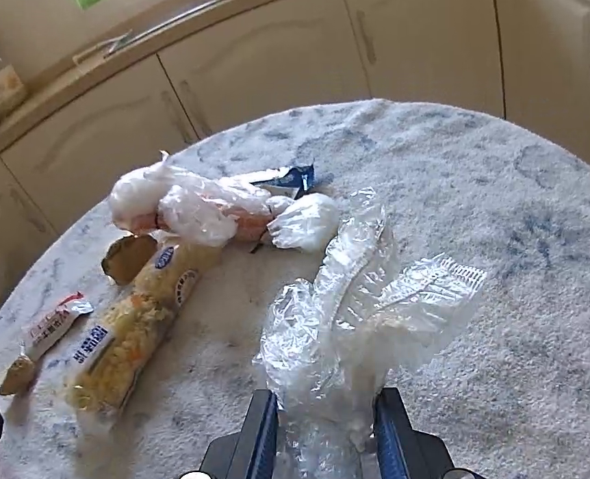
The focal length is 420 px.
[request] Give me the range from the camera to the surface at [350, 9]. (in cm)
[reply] 80.9 cm
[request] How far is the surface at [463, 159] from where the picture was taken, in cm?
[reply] 26.3 cm
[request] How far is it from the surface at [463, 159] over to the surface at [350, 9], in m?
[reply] 0.704 m
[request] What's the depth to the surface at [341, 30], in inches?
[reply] 32.8 in
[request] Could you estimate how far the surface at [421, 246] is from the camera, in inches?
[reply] 8.6 in
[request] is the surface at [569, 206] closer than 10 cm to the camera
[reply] No
